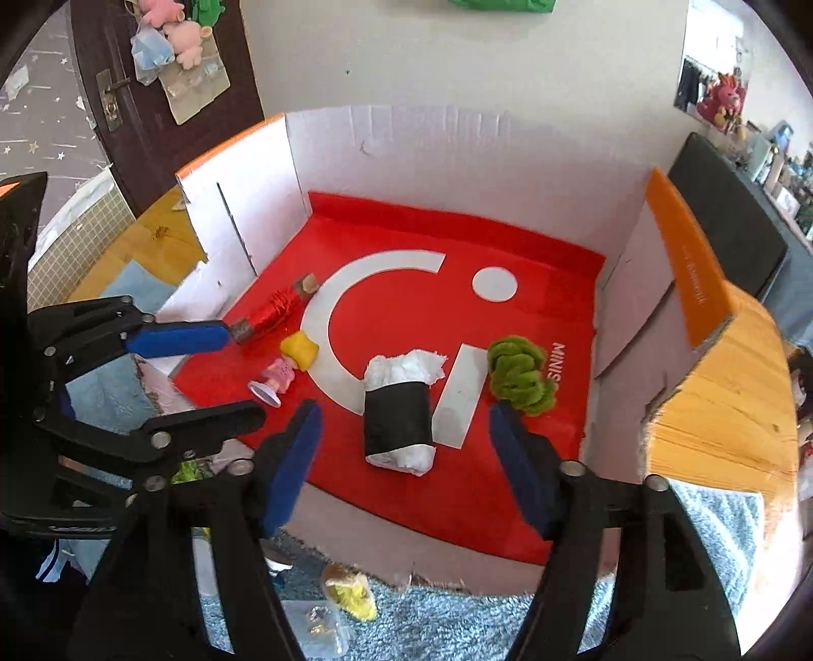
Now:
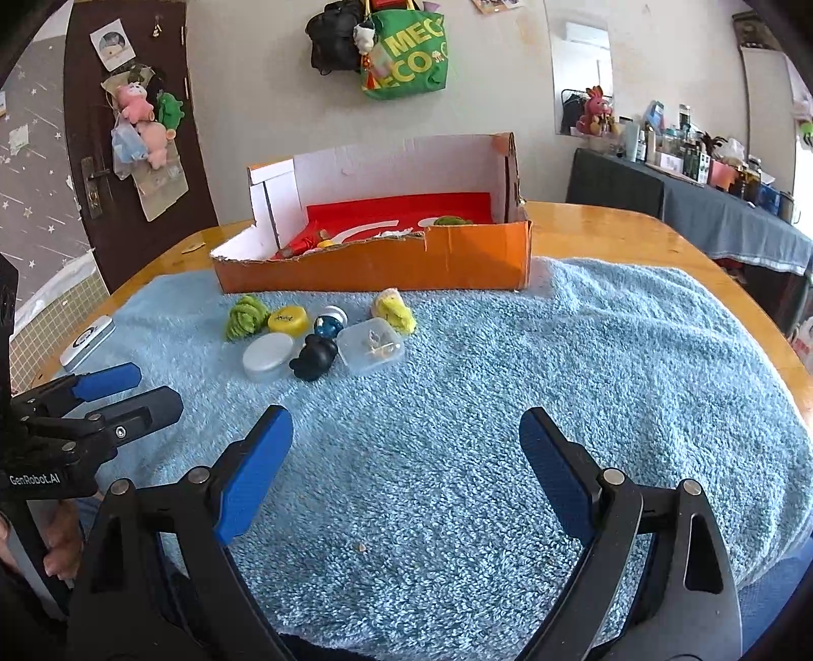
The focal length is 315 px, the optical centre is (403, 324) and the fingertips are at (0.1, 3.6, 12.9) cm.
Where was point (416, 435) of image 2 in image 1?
out of view
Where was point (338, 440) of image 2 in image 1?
out of view
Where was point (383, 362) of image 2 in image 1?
[324, 644]
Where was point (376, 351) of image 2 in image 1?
[317, 633]
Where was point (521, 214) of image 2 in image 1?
[642, 460]
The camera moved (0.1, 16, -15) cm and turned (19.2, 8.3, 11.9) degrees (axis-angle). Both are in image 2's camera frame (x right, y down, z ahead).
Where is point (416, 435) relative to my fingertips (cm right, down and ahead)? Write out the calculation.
Match in image 1: out of view, so can't triangulate
Estimated depth ≈ 13.7 cm
Right of the camera ≈ 0.6 cm
Down from the camera ≈ 5.1 cm
Offset = (right, down, depth) - fingertips = (0.6, 5.1, 13.7) - (0.1, 3.6, 12.9) = (0.5, 1.5, 0.8) cm
Between the fingers? maybe
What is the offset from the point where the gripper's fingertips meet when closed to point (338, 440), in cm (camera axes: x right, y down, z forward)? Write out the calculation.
Match in image 1: out of view, so can't triangulate
Estimated depth ≈ 13.9 cm
Right of the camera ≈ -3.1 cm
Down from the camera ≈ 5.5 cm
Offset = (right, down, depth) - fingertips = (-3.1, 5.5, 13.9) - (0.1, 3.6, 12.9) = (-3.2, 1.9, 1.0) cm
Between the fingers? no
